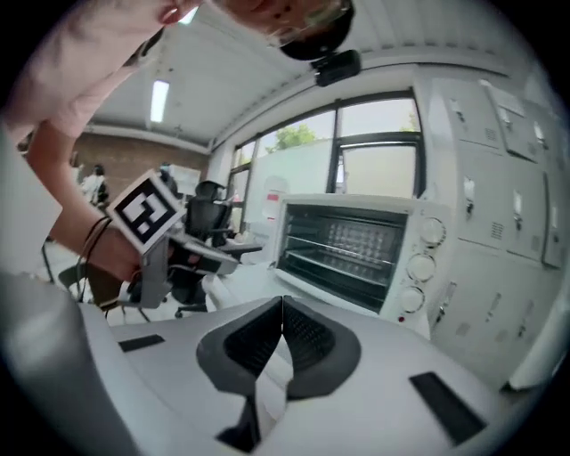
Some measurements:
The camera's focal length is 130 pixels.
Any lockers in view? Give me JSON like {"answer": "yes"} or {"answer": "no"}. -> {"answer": "yes"}
Quick sanity check: point x=382, y=249 more than 30 centimetres out from the camera? Write 1 for yes and 0 for no. -> 1
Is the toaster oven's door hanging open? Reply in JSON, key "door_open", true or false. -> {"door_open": false}
point x=298, y=184 vs the oven at x=356, y=246, which is further away -> Point x=298, y=184.
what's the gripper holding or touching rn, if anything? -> The gripper isn't holding anything.
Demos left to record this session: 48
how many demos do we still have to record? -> There are 48 demos left to record.
